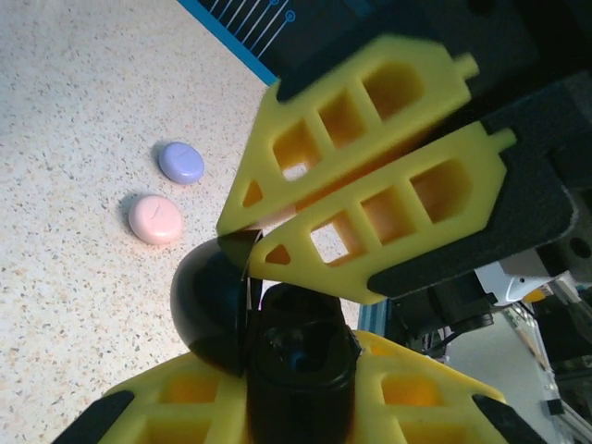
(1) What distance is the spot at [442, 191] from the camera at, in inches? Tell me briefly.
Solution: The spot at [442, 191] is at a depth of 3.0 inches.
(2) From the spot at [442, 191], how far is the spot at [52, 290], in inches? Use a full sentence.
Solution: The actual distance between the spot at [442, 191] and the spot at [52, 290] is close to 11.3 inches.
(3) Depth of the spot at [99, 45] from the viewer, in inches? Tell me briefly.
Solution: The spot at [99, 45] is at a depth of 16.2 inches.
(4) Work out how far the spot at [70, 330] is from the camera's viewpoint. [inches] Use a full sentence.
Solution: The camera is separated from the spot at [70, 330] by 10.2 inches.
(5) How far is the spot at [99, 45] located from the spot at [553, 207], in inches? Use a full sentence.
Solution: The estimated distance from the spot at [553, 207] to the spot at [99, 45] is 19.1 inches.
(6) What's the range from the camera to the spot at [296, 256], in inches? Use a full sentence.
Solution: Relative to the camera, the spot at [296, 256] sits at a depth of 3.2 inches.
